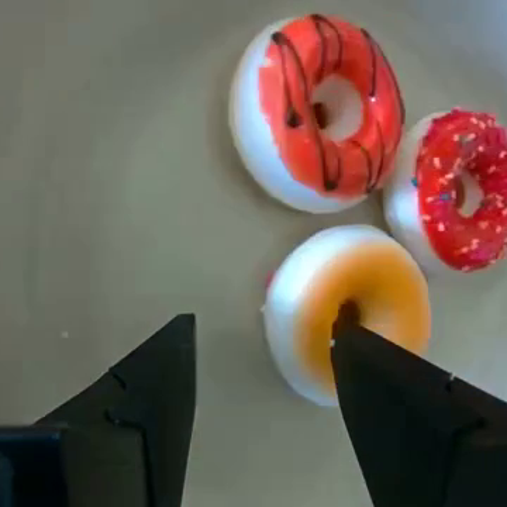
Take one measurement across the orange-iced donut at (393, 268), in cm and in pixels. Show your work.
True size ~ 4.7 cm
Edges: (271, 352), (416, 264)
Size in the image = sqrt((416 - 271)**2 + (352 - 264)**2) = 170 px
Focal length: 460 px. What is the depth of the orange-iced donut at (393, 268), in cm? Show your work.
Distance from the camera = focal length * true size / size in the image = 460 * 4.7 / 170 = 12.7 cm
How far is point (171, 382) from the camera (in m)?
0.074
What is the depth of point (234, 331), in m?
0.128
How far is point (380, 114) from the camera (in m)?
0.122
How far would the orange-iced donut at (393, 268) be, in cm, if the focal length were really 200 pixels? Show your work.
Distance from the camera = focal length * true size / size in the image = 200 * 4.7 / 170 = 5.5 cm
